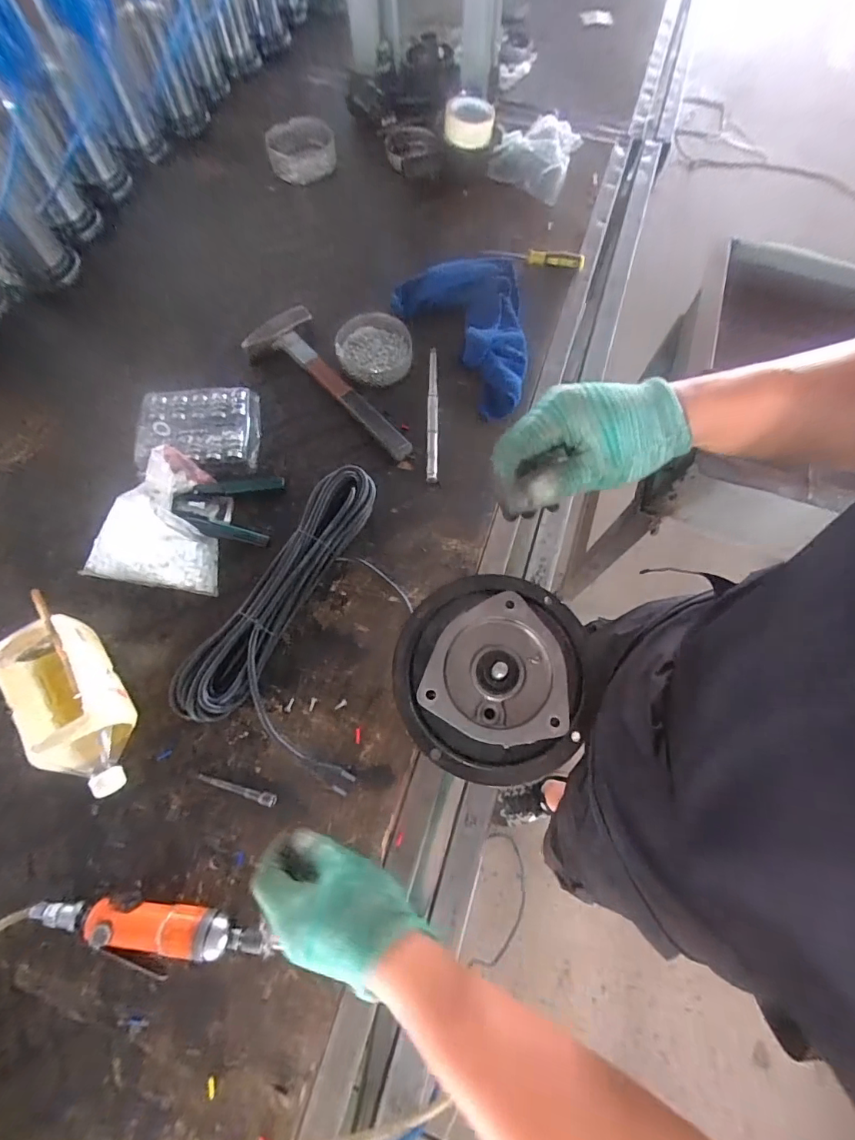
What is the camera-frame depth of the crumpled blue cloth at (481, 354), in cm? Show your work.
Opposite edges: (487, 256), (488, 420)
Actual size across the view ≈ 27.0 cm
Size in the image = √((488 − 487)² + (420 − 256)²) = 164 px
Focal length ≈ 460 px
Depth = focal length × actual size / size in the image = 460 × 27.0 / 164 = 75.7 cm
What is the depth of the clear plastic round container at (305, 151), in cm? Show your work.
Opposite edges: (266, 151), (336, 151)
Actual size across the view ≈ 14.7 cm
Size in the image = 336 − 266 = 70 px
Depth = focal length × actual size / size in the image = 460 × 14.7 / 70 = 96.6 cm
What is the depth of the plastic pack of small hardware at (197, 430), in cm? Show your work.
Opposite edges: (136, 432), (261, 428)
Actual size across the view ≈ 19.3 cm
Size in the image = √((261 − 136)² + (432 − 428)²) = 125 px
Depth = focal length × actual size / size in the image = 460 × 19.3 / 125 = 71.0 cm
